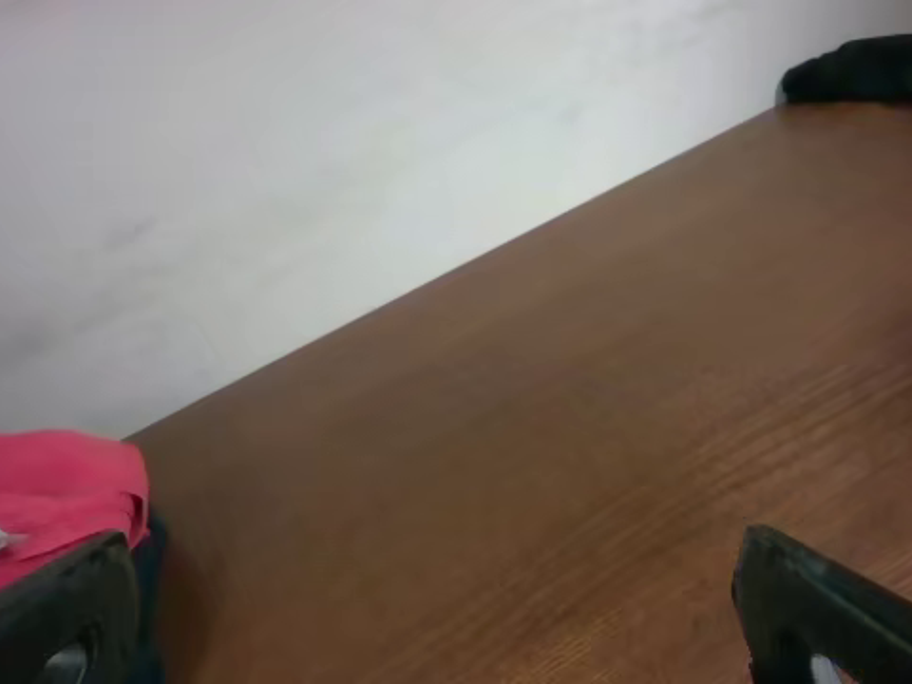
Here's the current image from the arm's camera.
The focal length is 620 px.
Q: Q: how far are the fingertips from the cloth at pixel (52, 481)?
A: 12.9 in.
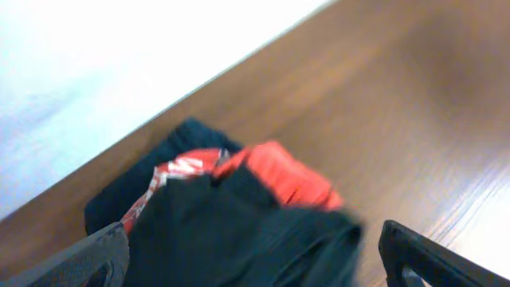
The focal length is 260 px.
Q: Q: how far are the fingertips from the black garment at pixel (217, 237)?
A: 4.6 in.
